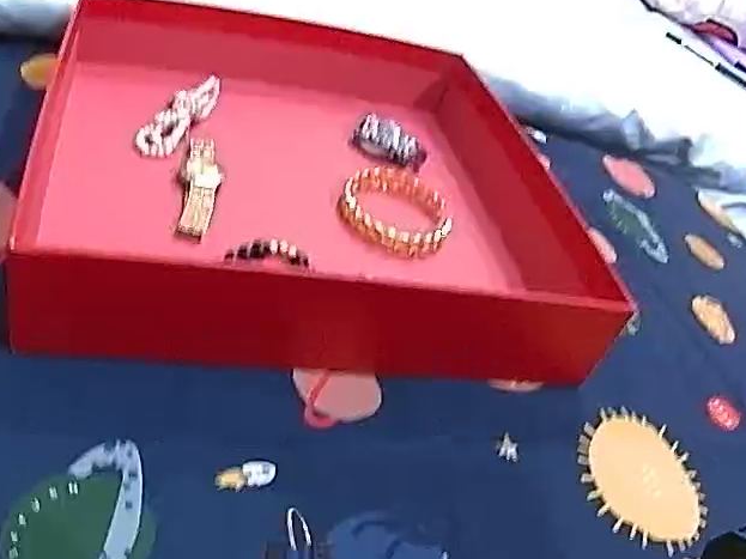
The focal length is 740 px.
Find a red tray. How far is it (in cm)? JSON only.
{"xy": [521, 298], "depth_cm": 26.5}
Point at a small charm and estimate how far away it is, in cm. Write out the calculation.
Pixel: (381, 135)
Endpoints: (355, 128), (427, 155)
Size in the image = √((427 − 355)² + (155 − 128)²) = 77 px
True size ≈ 4.3 cm
Distance = focal length × true size / size in the image = 740 × 4.3 / 77 = 41.3 cm
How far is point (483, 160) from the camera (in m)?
0.405
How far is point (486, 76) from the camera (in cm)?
48.2
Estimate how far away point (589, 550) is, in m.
0.259
